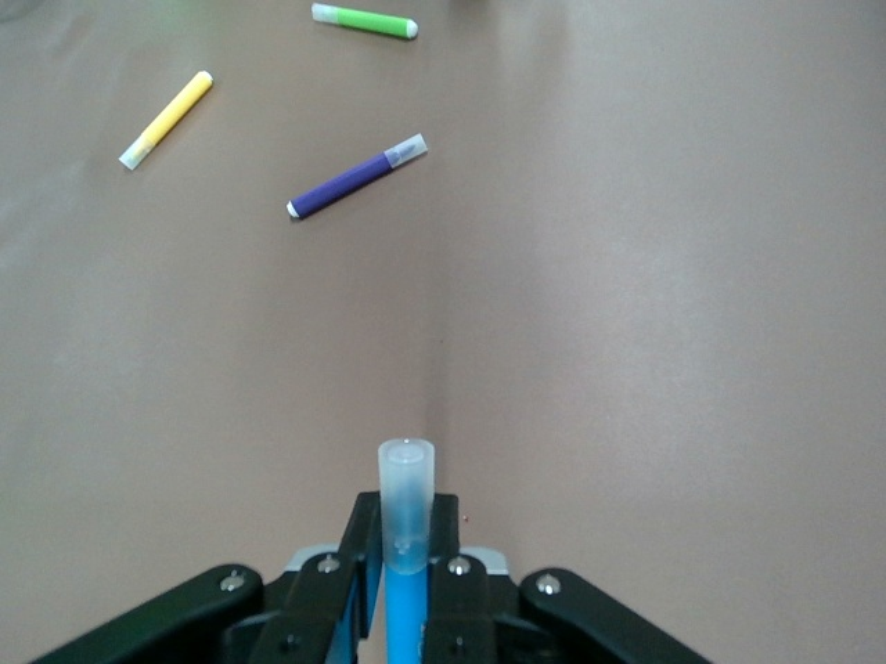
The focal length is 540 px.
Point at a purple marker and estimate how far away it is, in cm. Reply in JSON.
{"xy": [377, 166], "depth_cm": 45.9}
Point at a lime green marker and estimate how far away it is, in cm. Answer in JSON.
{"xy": [398, 26], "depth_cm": 52.5}
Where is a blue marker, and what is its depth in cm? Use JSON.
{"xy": [404, 457], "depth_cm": 14.4}
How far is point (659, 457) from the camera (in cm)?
32.3
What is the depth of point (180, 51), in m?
0.616
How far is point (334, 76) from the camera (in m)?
0.533
